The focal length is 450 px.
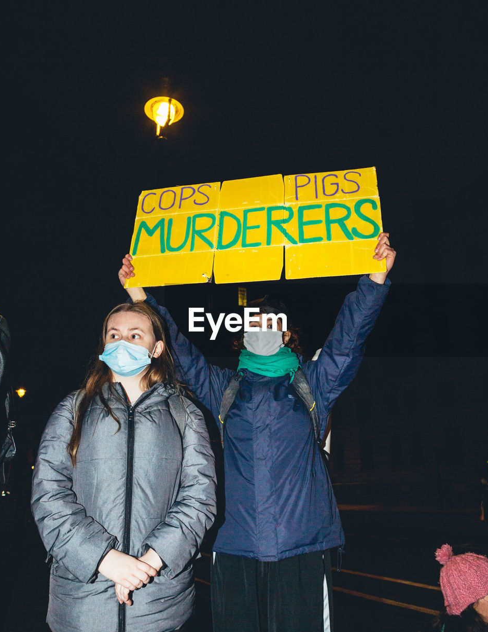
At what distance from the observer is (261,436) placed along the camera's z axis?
9.07 ft

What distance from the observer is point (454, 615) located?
2.55 m

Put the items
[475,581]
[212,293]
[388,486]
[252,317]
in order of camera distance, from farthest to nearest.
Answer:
[388,486] → [212,293] → [252,317] → [475,581]

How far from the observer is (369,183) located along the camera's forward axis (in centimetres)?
349

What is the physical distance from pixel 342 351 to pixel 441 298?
79.8 feet

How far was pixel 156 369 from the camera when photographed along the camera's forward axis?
2.81 metres

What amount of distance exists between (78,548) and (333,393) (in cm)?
178

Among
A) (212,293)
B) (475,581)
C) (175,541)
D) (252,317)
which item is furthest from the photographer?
(212,293)

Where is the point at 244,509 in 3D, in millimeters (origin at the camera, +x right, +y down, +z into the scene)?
(3, 1130, 2624)

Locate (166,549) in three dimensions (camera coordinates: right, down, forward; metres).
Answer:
(-0.35, 1.07, 2.06)

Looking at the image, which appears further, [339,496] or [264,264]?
[339,496]

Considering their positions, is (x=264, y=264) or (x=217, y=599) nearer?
(x=217, y=599)

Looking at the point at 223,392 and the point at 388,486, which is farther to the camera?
the point at 388,486

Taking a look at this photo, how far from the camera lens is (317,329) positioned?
2217cm

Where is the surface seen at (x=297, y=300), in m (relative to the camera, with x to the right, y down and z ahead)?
(2.62, -0.77, 21.91)

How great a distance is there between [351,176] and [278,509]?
2.50m

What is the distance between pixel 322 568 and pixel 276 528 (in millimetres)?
345

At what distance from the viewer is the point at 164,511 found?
225cm

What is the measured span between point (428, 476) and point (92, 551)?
82.6ft

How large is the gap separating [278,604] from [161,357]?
155 cm

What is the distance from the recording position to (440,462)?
2359 centimetres

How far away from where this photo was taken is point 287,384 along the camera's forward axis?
3.01m

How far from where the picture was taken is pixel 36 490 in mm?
2171
